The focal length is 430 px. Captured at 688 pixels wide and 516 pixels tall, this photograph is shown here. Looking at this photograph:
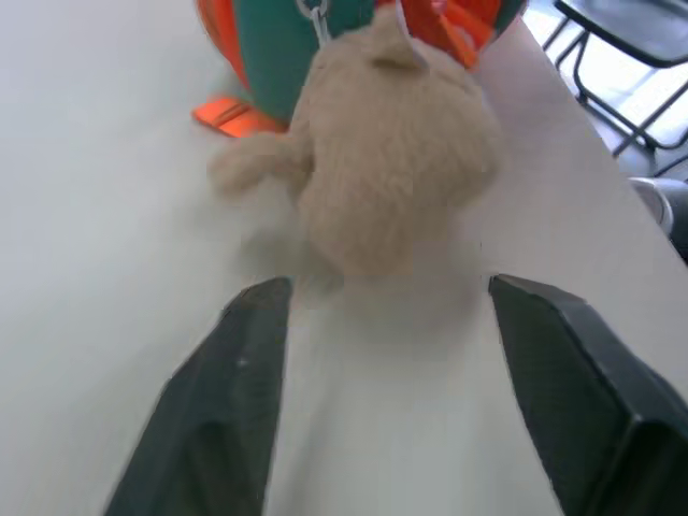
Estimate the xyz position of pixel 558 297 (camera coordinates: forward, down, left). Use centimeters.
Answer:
(7.9, 0.7, -4.0)

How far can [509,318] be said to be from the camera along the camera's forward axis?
94 mm

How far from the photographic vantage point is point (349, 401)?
0.140 meters

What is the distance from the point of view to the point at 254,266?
0.536 ft

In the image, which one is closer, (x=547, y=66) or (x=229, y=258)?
(x=229, y=258)

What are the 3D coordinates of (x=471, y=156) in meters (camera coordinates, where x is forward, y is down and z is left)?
(0.125, -0.030, -0.037)

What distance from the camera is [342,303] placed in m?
0.156

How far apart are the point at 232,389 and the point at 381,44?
108 millimetres

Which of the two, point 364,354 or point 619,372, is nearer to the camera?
point 619,372

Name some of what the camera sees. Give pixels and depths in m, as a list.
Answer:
- toy (392, 161): 0.125 m

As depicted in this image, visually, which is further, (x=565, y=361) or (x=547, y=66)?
(x=547, y=66)

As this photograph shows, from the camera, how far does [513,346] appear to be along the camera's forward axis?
91mm

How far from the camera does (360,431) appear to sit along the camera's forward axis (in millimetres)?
134

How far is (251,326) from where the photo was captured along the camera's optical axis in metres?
0.074

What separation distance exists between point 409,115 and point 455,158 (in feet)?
0.062

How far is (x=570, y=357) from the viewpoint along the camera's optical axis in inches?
2.67

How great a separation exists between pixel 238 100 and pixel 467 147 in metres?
0.143
